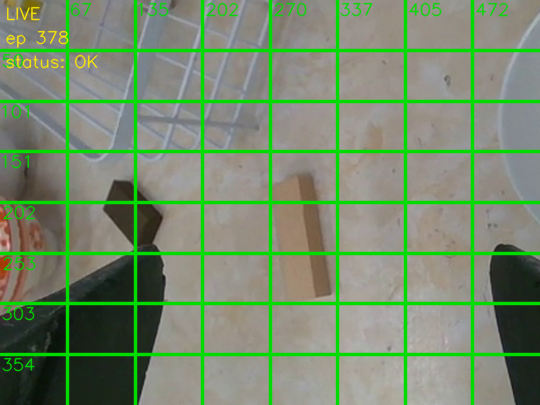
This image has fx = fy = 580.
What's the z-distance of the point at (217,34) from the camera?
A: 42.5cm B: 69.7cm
A
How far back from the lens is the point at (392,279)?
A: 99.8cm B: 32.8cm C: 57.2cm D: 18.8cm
B
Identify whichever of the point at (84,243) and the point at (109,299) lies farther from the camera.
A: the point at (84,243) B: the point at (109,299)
A
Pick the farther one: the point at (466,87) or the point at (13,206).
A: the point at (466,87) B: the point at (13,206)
B
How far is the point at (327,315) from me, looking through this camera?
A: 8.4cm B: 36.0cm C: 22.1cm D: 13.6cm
B
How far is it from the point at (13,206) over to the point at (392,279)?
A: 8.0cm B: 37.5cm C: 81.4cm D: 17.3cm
B
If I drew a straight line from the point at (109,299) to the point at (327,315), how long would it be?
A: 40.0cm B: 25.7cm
B
